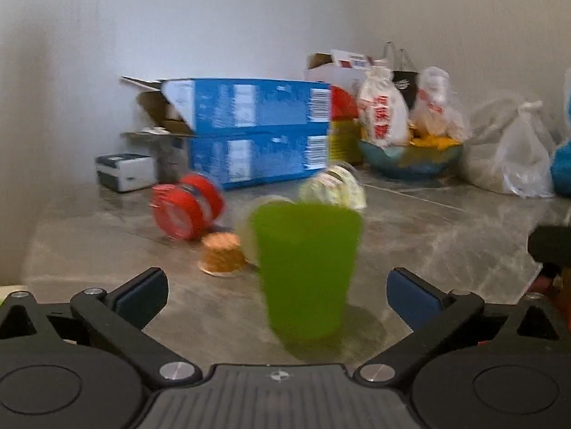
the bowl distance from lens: 0.619 m.
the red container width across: 0.088 m.
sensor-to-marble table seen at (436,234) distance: 0.388 m.
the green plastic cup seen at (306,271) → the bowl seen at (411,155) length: 0.500 m.
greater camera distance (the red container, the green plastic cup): The red container.
